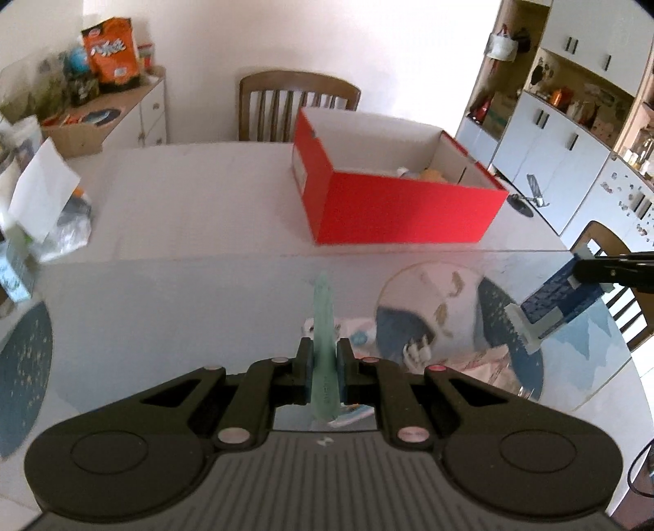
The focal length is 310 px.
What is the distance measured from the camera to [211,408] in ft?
0.24

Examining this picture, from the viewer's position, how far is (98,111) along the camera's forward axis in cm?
54.2

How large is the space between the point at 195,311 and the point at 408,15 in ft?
4.09

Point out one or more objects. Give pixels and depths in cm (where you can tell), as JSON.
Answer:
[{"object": "slim pale-green sachet", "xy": [323, 322]}, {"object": "table", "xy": [184, 213], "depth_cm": 38.4}]

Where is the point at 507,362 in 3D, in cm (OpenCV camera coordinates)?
(18.6, 9.1, 26.0)

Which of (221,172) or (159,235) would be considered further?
(221,172)

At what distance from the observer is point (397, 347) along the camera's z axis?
306 millimetres

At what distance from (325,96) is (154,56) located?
0.69m

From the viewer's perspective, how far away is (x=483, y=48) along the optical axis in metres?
0.95

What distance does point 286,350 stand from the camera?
28.2 cm

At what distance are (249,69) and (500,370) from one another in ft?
3.84

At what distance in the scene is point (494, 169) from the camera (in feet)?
8.02

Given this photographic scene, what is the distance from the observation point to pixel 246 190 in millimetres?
442

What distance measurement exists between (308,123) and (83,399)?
430 millimetres

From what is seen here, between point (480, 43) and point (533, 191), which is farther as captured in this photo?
point (480, 43)

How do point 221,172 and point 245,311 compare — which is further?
point 221,172

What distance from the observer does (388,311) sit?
0.34 metres

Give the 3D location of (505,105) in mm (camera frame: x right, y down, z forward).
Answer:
(1632, -1494, 2093)
